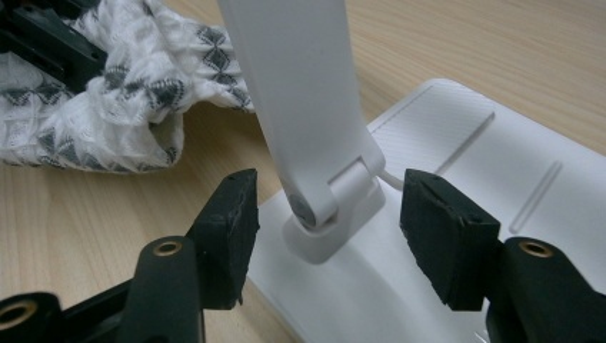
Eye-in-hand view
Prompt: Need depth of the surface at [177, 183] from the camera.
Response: 17 cm

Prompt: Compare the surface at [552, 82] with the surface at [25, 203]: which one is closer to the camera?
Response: The surface at [25, 203]

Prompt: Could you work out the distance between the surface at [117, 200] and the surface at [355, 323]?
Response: 13 cm

